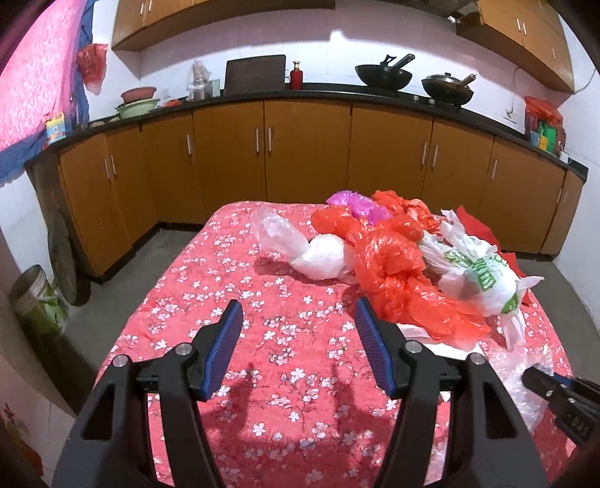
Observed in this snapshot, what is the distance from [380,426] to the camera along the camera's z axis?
122 mm

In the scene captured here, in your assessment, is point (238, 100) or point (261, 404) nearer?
point (261, 404)

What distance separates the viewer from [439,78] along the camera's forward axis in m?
0.82

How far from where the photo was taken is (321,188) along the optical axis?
1.05 metres

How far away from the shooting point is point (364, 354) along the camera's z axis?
179 mm

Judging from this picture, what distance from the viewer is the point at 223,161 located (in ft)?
3.39

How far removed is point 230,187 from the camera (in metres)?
1.11

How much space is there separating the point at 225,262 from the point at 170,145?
1089 millimetres

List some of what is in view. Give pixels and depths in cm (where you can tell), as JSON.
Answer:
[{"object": "green jar", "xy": [38, 304]}, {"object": "red flowered cloth", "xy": [263, 338], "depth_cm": 19.3}, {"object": "clear bag", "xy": [285, 240]}]

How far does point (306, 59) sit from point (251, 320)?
1.57 meters

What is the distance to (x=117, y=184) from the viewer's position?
2.932ft

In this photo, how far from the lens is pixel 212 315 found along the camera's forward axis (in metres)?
0.21

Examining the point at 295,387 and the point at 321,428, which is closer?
the point at 321,428

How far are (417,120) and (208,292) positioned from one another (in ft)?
3.38

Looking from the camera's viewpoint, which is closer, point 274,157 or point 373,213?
point 373,213

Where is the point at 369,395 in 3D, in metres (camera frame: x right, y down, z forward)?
(0.054, 0.117, 0.146)

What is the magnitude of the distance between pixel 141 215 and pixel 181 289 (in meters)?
1.22

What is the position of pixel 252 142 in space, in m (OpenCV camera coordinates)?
(-0.217, -0.464, 0.971)
